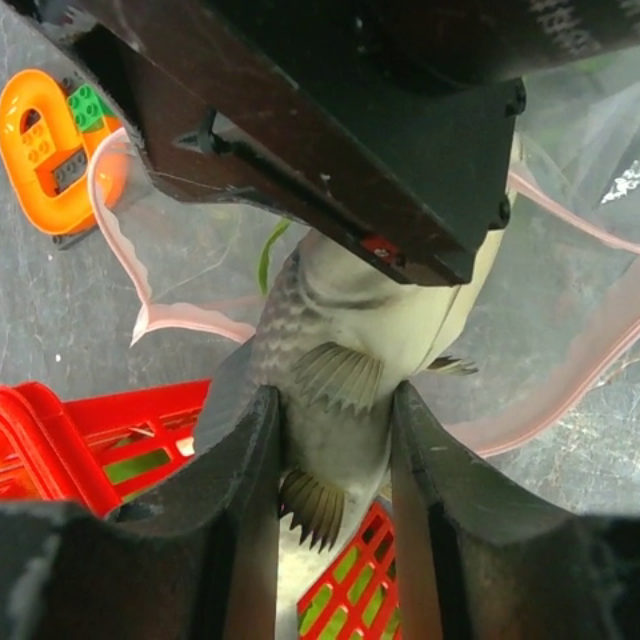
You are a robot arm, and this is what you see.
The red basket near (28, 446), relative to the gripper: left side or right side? left
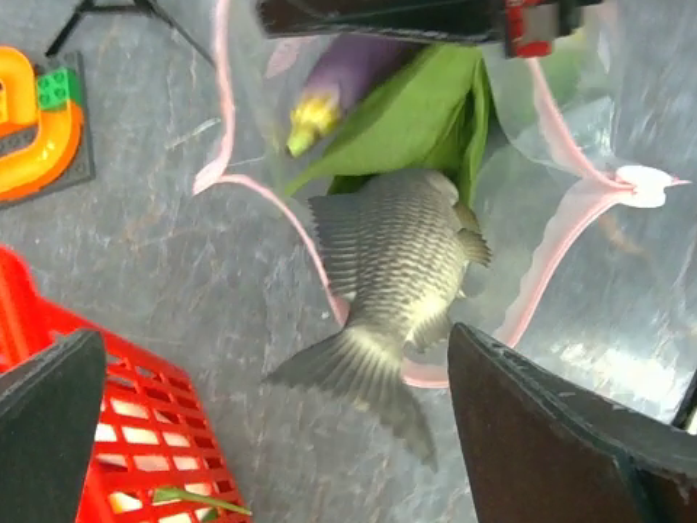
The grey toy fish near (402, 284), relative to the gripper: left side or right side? right
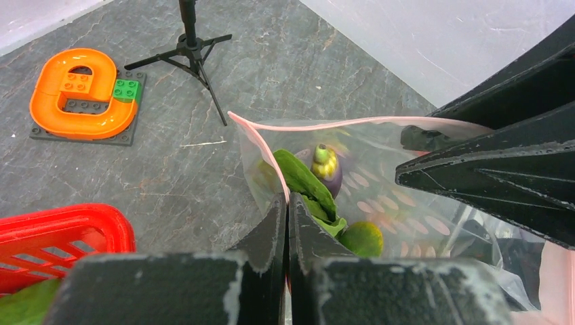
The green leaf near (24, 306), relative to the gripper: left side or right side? left
